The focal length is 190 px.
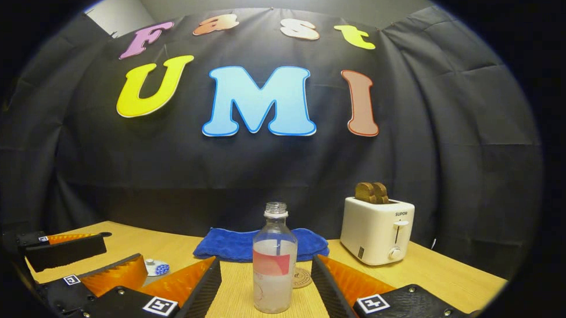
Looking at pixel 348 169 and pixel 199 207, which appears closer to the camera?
pixel 199 207

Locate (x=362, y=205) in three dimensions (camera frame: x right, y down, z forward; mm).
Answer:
(192, 118, 394)

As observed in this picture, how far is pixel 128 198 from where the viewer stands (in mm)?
480

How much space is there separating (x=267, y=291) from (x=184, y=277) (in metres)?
0.147

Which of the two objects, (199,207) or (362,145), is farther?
(362,145)

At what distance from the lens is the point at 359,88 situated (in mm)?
635

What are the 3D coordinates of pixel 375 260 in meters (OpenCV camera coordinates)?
(0.215, 0.244, 0.311)

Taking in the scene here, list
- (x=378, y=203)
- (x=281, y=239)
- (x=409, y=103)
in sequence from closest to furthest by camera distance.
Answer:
1. (x=281, y=239)
2. (x=378, y=203)
3. (x=409, y=103)

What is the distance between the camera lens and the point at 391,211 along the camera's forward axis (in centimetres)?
31.7

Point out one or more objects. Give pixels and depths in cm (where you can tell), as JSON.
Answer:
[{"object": "blue towel", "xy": [234, 244], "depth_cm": 41.3}, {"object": "round coaster", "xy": [301, 278], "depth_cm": 28.8}, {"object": "teapot", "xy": [157, 267], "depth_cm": 17.4}, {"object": "white toaster", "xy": [378, 230], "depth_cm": 32.2}, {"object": "clear uncapped water bottle", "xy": [273, 262]}]

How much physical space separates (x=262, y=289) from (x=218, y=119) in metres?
0.521

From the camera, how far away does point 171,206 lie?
1.627 feet

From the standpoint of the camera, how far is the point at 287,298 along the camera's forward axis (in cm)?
18.7

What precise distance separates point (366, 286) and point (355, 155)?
0.557 m

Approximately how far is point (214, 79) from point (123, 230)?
0.698 metres

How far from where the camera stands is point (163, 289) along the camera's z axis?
64mm

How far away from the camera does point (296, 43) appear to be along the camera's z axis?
63.2cm

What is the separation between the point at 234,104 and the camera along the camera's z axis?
1.825 ft
